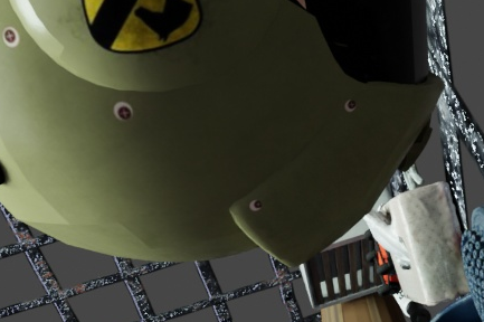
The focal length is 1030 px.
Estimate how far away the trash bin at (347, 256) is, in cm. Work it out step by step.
Edge pixels: (384, 190), (384, 294)
True span ≈ 12.4 cm
Apparent span = 294 - 190 = 104 px
Depth = focal length · true span / apparent span = 1030 · 12.4 / 104 = 122.8 cm
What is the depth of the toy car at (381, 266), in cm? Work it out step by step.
Edge pixels: (367, 234), (400, 290)
True span ≈ 6.8 cm
Apparent span = √((400 - 367)² + (290 - 234)²) = 65 px
Depth = focal length · true span / apparent span = 1030 · 6.8 / 65 = 107.8 cm
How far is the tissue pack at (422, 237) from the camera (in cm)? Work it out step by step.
Edge pixels: (399, 192), (455, 299)
True span ≈ 10.3 cm
Apparent span = √((455 - 399)² + (299 - 192)²) = 121 px
Depth = focal length · true span / apparent span = 1030 · 10.3 / 121 = 87.7 cm
